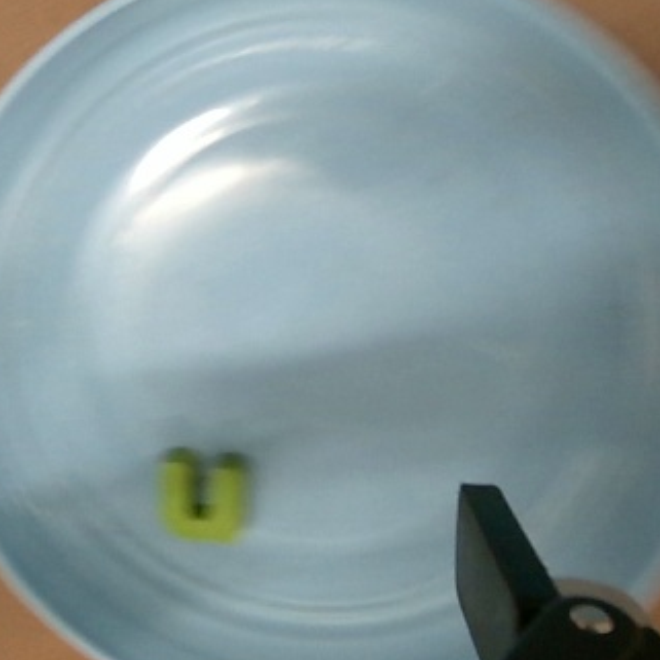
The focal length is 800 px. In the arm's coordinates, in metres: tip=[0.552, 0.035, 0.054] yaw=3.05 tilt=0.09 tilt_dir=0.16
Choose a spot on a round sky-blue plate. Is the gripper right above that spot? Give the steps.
Round sky-blue plate: at (327, 95)
Going straight down, the gripper lands at: (251, 432)
Offset right in the picture ~ 0.023 m
Offset up in the picture ~ 0.090 m
Picture right, in the arm's axes = (cos(yaw), sin(yaw)) = (cos(3.05), sin(3.05)) = (-0.996, 0.091)
Picture up, in the arm's axes = (-sin(yaw), cos(yaw)) = (-0.091, -0.996)
Move = offset right * picture right + offset up * picture up = 0.023 * (-0.996, 0.091) + 0.090 * (-0.091, -0.996) = (-0.031, -0.088) m
New position = tip + move = (0.552, 0.035) + (-0.031, -0.088) = (0.521, -0.053) m
Distance to move = sqrt((-0.031)**2 + (-0.088)**2) = 0.093 m
Lined up (within 0.02 m)? 0.093 >= 0.02, so no
